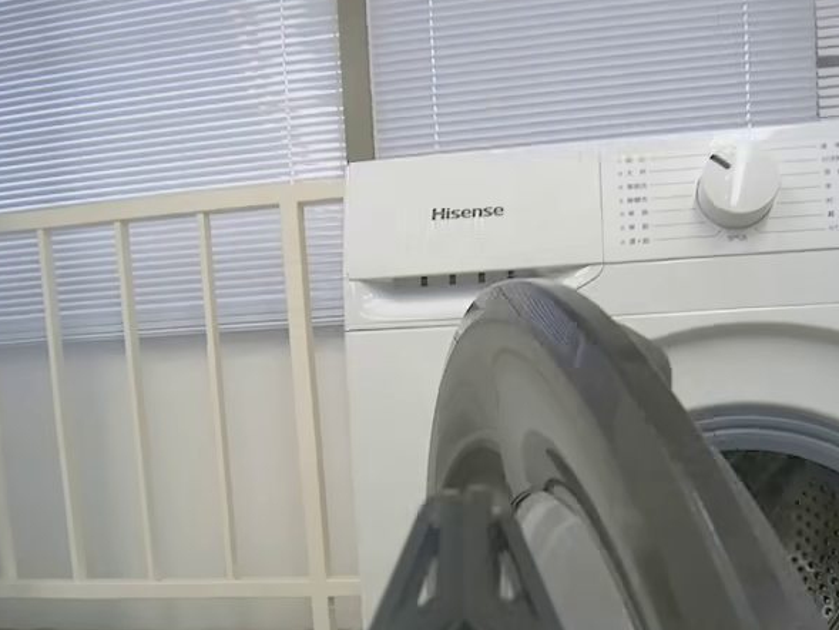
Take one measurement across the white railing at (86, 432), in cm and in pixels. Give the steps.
True size ≈ 75.2 cm
Opposite edges: (78, 206), (93, 598)
Size in the image = √((93 - 78)² + (598 - 206)²) = 392 px
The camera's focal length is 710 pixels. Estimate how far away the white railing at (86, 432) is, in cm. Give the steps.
Depth = focal length · true size / size in the image = 710 · 75.2 / 392 = 136.2 cm
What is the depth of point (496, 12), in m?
1.23
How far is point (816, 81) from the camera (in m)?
1.18
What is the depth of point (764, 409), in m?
0.51
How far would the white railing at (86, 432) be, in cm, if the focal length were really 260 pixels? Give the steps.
Depth = focal length · true size / size in the image = 260 · 75.2 / 392 = 49.9 cm
